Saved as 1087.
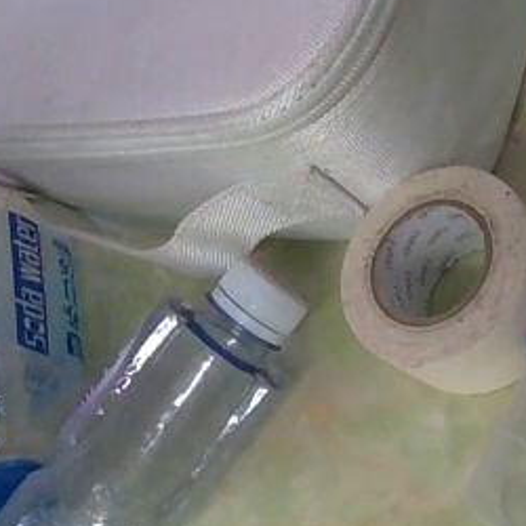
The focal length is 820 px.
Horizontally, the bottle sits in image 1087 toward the left.
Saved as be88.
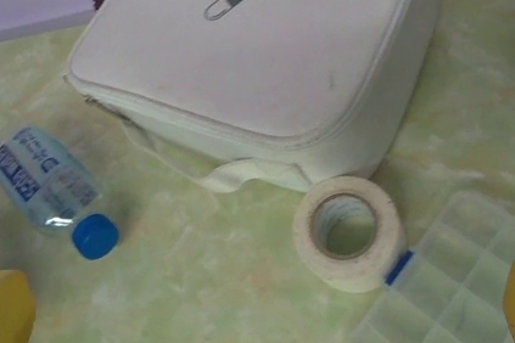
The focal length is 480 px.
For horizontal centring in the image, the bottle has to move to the right.
